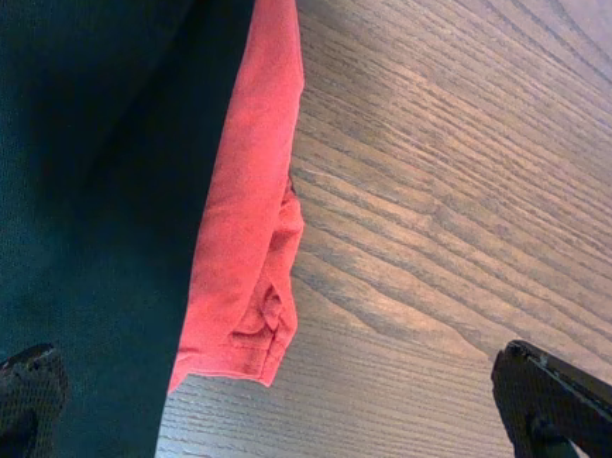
The distance from the fingertips to the black cloth at (38,162) is 11.9 cm.
